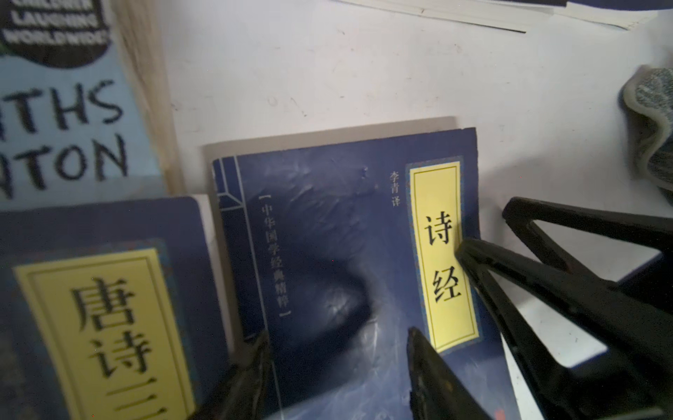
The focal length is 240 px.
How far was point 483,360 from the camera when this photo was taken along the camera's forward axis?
0.455ft

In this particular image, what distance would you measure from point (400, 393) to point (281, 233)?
0.10 m

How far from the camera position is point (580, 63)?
17.5 cm

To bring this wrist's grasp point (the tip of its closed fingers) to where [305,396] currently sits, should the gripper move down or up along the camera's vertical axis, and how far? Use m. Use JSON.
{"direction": "down", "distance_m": 0.029}

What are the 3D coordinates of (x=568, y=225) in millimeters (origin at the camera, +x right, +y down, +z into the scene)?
(129, 10, 129)

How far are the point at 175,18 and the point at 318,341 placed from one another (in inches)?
5.50

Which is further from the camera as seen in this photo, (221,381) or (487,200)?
(487,200)

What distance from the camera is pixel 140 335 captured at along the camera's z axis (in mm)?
67

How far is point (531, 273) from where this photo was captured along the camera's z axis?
0.345 ft

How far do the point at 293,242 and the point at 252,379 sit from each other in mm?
47

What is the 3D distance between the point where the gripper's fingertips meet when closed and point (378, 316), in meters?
0.03

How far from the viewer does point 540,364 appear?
10.4 centimetres

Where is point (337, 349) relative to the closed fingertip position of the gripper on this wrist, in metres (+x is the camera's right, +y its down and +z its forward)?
(0.001, 0.012, 0.015)

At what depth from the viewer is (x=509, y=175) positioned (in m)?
0.15

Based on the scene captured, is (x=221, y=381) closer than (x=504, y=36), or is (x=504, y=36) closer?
(x=221, y=381)

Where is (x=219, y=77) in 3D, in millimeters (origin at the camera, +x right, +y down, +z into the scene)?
(-48, -50, 97)

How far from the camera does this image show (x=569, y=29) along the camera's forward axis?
0.561 feet

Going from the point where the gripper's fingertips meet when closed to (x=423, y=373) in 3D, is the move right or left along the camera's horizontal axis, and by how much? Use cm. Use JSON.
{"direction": "right", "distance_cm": 2.8}

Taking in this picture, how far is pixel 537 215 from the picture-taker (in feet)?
0.44

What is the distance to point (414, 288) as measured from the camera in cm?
12.4

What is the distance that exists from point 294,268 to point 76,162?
0.07m

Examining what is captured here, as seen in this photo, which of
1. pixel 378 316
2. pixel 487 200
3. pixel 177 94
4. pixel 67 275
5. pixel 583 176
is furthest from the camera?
pixel 583 176

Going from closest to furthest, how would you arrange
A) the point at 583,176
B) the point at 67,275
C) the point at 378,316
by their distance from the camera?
the point at 67,275
the point at 378,316
the point at 583,176

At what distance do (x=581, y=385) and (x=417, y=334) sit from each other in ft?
0.24

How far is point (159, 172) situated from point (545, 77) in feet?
0.76

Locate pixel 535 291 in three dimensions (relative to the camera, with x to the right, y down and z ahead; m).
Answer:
(0.089, 0.035, 0.105)

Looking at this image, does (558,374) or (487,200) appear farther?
(487,200)
